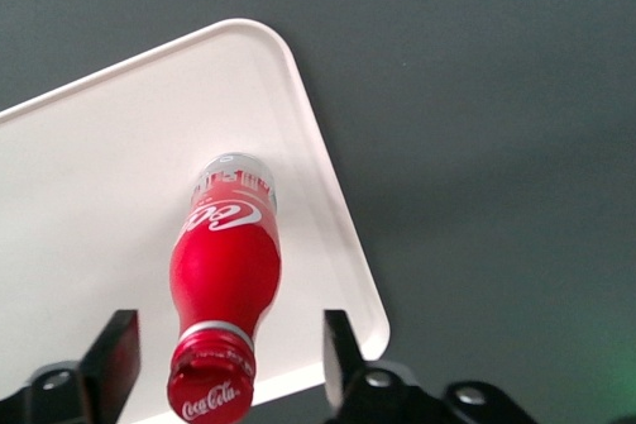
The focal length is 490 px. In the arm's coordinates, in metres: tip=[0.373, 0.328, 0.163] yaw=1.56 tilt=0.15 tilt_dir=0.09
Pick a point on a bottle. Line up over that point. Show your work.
Bottle: pixel (223, 271)
Going straight down, the gripper lands at: (224, 331)
Gap right in the image ~ -0.002 m
Gap up in the image ~ 0.005 m
Image right, in the arm's axes = (cos(yaw), sin(yaw)) = (cos(1.56), sin(1.56)) = (0.011, 1.000)
Image up, in the arm's axes = (-sin(yaw), cos(yaw)) = (-1.000, 0.011)
Move = gap right * image right + gap up * image up = -0.002 * (0.011, 1.000) + 0.005 * (-1.000, 0.011) = (-0.005, -0.002) m
New position = tip + move = (0.373, 0.328) + (-0.005, -0.002) = (0.368, 0.326) m
Length of the move = sqrt((-0.005)**2 + (-0.002)**2) = 0.005 m
Lined up before the move (within 0.02 m)? 0.005 < 0.02, so yes
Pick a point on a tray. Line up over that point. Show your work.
Tray: pixel (36, 225)
Going straight down, the gripper lands at: (224, 331)
Gap right in the image ~ -0.140 m
Gap up in the image ~ -0.037 m, ignoring height (the point only appears above the landing spot because of the viewpoint)
Image right, in the arm's axes = (cos(yaw), sin(yaw)) = (cos(1.56), sin(1.56)) = (0.011, 1.000)
Image up, in the arm's axes = (-sin(yaw), cos(yaw)) = (-1.000, 0.011)
Move = gap right * image right + gap up * image up = -0.140 * (0.011, 1.000) + (-0.037) * (-1.000, 0.011) = (0.035, -0.140) m
New position = tip + move = (0.373, 0.328) + (0.035, -0.140) = (0.408, 0.188) m
Length of the move = sqrt(0.035**2 + (-0.140)**2) = 0.144 m
Lined up before the move (within 0.02 m)? 0.144 >= 0.02, so no
